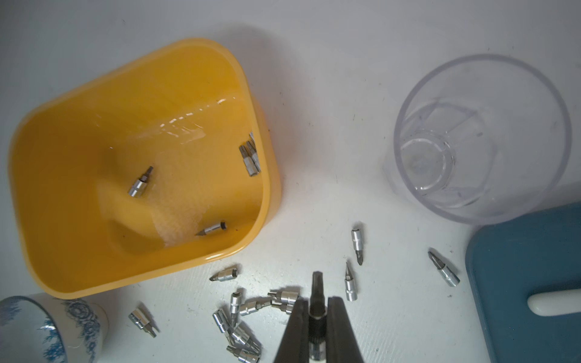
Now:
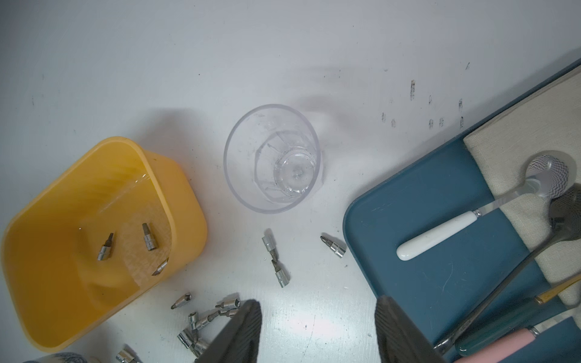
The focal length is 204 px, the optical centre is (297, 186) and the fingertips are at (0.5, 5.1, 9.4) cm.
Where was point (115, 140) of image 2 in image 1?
[205, 44]
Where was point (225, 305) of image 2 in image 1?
[283, 298]
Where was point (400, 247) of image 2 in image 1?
[535, 297]
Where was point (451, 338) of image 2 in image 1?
out of view
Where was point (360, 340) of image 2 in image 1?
out of view
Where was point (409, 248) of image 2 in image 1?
[550, 303]
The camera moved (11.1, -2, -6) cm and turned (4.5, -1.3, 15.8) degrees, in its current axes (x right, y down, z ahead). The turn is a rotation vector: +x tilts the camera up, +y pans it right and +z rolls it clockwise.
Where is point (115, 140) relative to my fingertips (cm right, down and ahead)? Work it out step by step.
Same point in image 1: (205, 44)
Lens distortion: small
Corrected for the turn = (205, 44) rotated by (-4.5, 1.3, -15.8) degrees = (183, 95)
Parallax in x = 183 − 115 = 68 px
Pixels from centre = 183 − 297 = -114 px
Depth = (focal length × move right − pixels from centre × move ahead) ÷ parallax = (204 × 11.1 − (-114) × (-6)) ÷ 68 = (2264.4 − 684) ÷ 68 = 1580.4 ÷ 68 = 23.2 cm
Right of the camera ≈ -20.9 cm
Down from the camera ≈ -5.0 cm
Offset = (right, down, depth) − fingertips = (-20.9, -5.0, 23.2) − (0.5, 5.1, 9.4) = (-21.4, -10.1, 13.8) cm
Is that point where the fingertips would close? no
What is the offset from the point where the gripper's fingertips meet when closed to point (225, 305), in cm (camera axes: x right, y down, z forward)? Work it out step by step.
Same point in image 1: (283, 298)
Lens distortion: small
Corrected for the turn = (283, 298) rotated by (-4.5, 1.3, -15.8) degrees = (322, 319)
Parallax in x = 322 − 225 = 97 px
Pixels from centre = 322 − 297 = 25 px
Depth = (focal length × move right − pixels from centre × move ahead) ÷ parallax = (204 × 11.1 − 25 × (-6)) ÷ 97 = (2264.4 − (-150)) ÷ 97 = 2414.4 ÷ 97 = 24.9 cm
Right of the camera ≈ -8.8 cm
Down from the camera ≈ 13.7 cm
Offset = (right, down, depth) − fingertips = (-8.8, 13.7, 24.9) − (0.5, 5.1, 9.4) = (-9.3, 8.6, 15.5) cm
Is that point where the fingertips would close? no
